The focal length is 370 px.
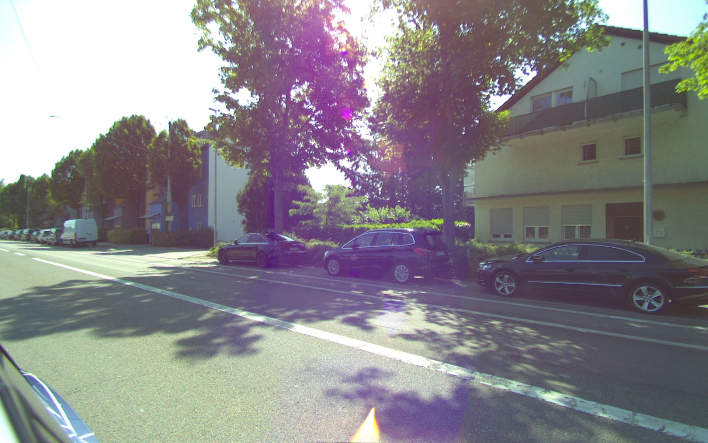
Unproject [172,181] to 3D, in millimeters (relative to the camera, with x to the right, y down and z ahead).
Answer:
(-15015, -3183, 31461)

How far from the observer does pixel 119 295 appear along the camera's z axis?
8013mm

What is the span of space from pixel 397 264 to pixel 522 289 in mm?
3497

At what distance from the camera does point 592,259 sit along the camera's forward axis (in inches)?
306

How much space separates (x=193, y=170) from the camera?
3161 cm

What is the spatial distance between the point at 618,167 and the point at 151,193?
4477 centimetres

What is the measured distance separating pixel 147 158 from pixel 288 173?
2374 centimetres

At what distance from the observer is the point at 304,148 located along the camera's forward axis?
19859 mm

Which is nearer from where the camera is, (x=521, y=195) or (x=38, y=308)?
(x=38, y=308)

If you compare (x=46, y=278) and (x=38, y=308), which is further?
(x=46, y=278)

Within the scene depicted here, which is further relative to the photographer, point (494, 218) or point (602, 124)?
point (494, 218)

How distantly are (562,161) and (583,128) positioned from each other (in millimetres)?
1810

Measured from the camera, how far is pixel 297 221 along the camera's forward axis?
84.2 feet

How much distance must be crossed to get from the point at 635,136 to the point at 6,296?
21299mm

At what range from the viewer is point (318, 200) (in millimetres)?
24327

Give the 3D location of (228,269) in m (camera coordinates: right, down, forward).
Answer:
(-4.92, 1.95, 15.08)

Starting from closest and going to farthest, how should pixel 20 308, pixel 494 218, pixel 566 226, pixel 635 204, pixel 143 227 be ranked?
pixel 20 308, pixel 635 204, pixel 566 226, pixel 494 218, pixel 143 227

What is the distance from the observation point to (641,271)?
23.2 feet

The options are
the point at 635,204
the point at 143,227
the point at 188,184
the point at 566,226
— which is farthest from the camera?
the point at 143,227

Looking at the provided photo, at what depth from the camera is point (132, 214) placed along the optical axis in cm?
4383

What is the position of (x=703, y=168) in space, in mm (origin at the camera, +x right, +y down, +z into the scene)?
(13196, -1876, 13689)

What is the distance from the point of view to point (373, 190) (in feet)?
118

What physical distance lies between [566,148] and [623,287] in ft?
38.8
